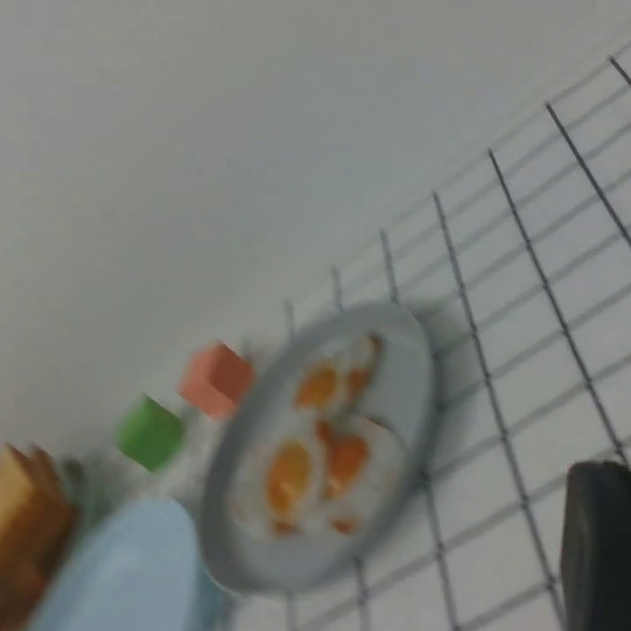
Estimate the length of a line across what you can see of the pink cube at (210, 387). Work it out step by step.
Actual size ≈ 4.9 cm
Edges: (197, 407), (233, 352)
Size in pixels = √((233 - 197)² + (407 - 352)²) = 66 px
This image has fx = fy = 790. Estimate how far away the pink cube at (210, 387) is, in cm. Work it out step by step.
Depth = focal length · actual size / size in pixels = 790 · 4.9 / 66 = 58.7 cm
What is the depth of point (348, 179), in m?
0.582
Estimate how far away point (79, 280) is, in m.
0.633
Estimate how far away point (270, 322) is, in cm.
63.4
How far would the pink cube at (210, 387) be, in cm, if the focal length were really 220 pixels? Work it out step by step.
Depth = focal length · actual size / size in pixels = 220 · 4.9 / 66 = 16.3 cm
